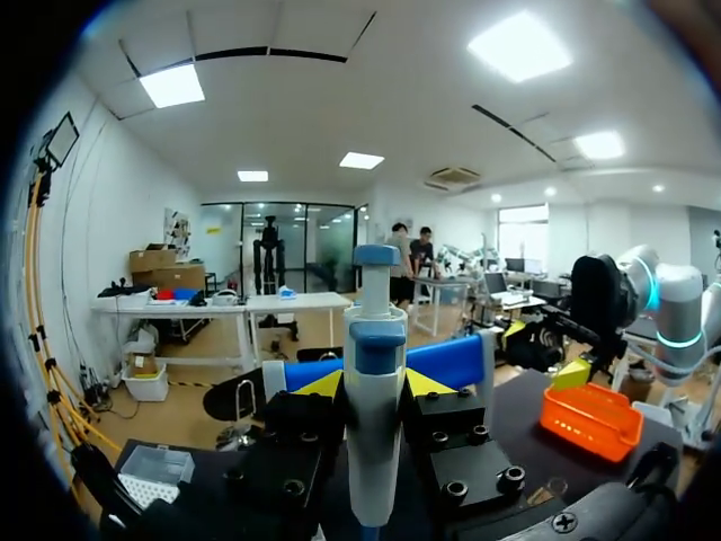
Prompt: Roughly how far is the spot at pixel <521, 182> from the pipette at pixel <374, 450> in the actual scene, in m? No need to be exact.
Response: approx. 4.58 metres

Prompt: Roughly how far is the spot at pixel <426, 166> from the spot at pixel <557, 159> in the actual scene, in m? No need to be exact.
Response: approx. 2.15 metres

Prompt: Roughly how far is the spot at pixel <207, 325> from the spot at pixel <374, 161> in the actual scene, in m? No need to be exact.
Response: approx. 3.68 metres

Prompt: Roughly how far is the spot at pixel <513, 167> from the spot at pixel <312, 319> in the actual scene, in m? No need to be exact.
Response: approx. 4.15 metres

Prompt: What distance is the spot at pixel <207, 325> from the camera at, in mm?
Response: approx. 3016 millimetres

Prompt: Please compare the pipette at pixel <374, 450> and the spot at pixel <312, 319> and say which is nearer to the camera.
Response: the pipette at pixel <374, 450>

